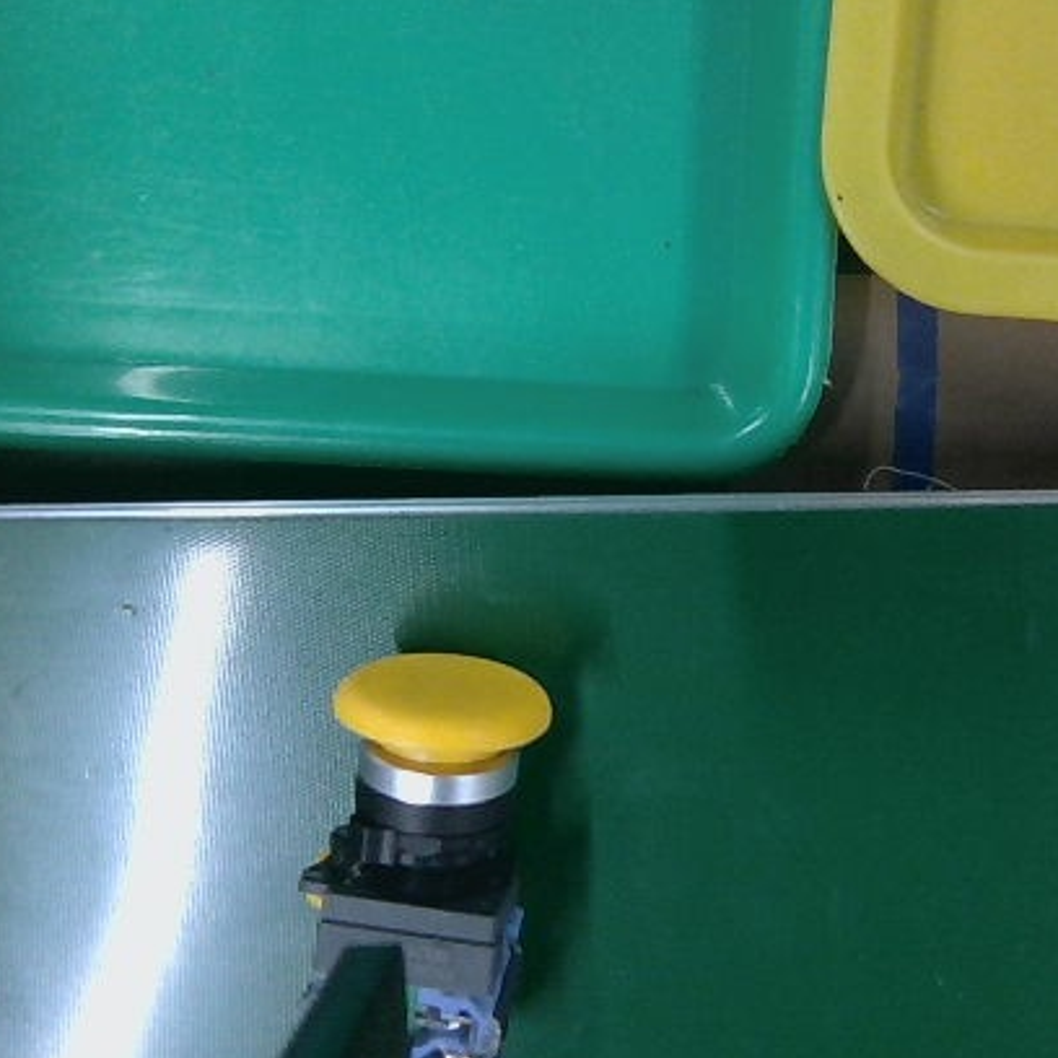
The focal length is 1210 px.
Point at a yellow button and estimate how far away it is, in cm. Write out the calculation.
Location: (439, 711)
Opposite edges: (335, 711), (551, 711)
Span in pixels = 551 − 335 = 216 px
Actual span ≈ 3.8 cm
Distance = focal length × actual span / span in pixels = 1210 × 3.8 / 216 = 21.3 cm
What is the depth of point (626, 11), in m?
0.28
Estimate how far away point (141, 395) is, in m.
0.28
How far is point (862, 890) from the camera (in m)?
0.24
